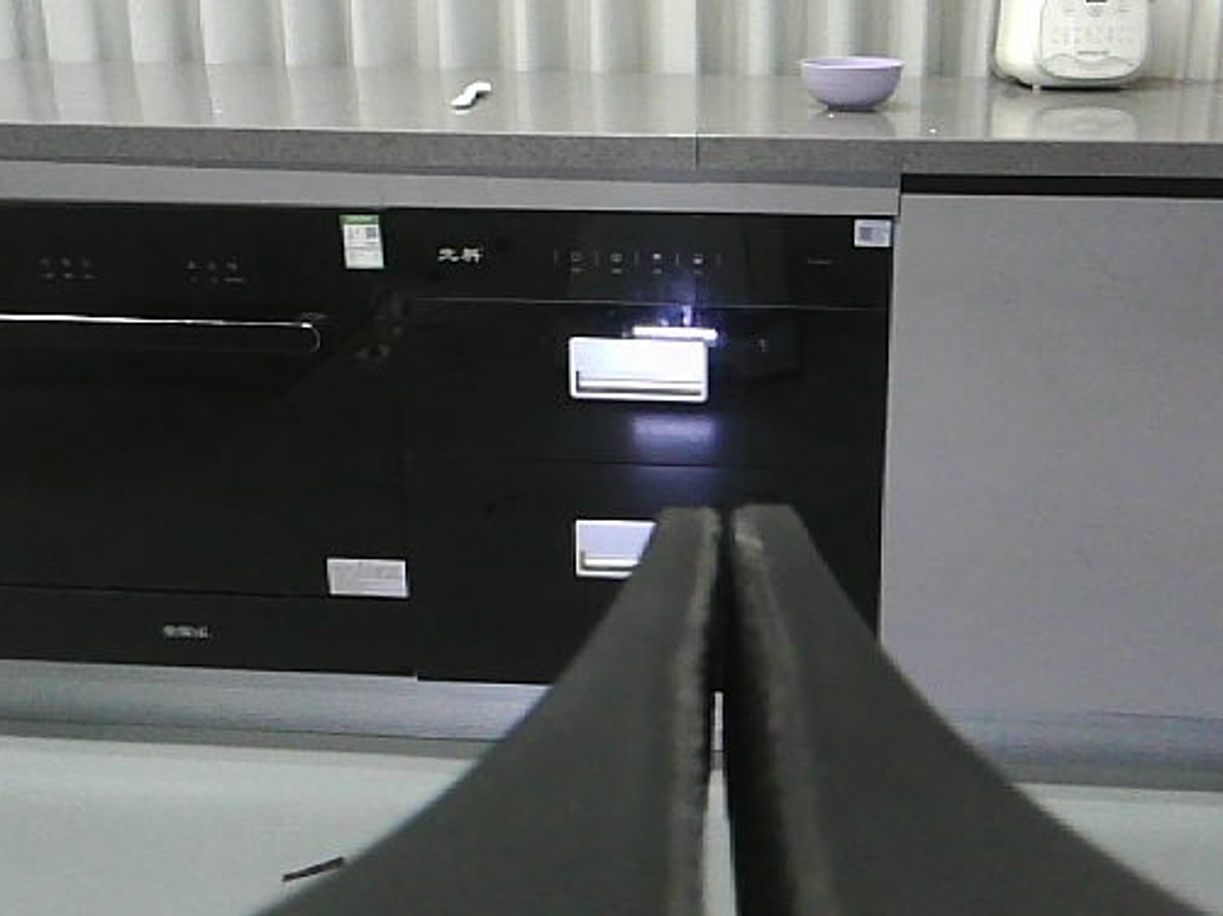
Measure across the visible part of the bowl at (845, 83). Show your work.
Real span ≈ 11.2 cm
Endpoints: (806, 83), (897, 83)
Span in the image = 897 - 806 = 91 px
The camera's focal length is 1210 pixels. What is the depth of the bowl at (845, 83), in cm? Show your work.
Distance from the camera = focal length · real span / span in the image = 1210 · 11.2 / 91 = 148.9 cm
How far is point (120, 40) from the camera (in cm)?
206.2
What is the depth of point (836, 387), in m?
1.43
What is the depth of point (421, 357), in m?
1.45
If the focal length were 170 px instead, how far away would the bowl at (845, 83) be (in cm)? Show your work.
Distance from the camera = focal length · real span / span in the image = 170 · 11.2 / 91 = 20.9 cm
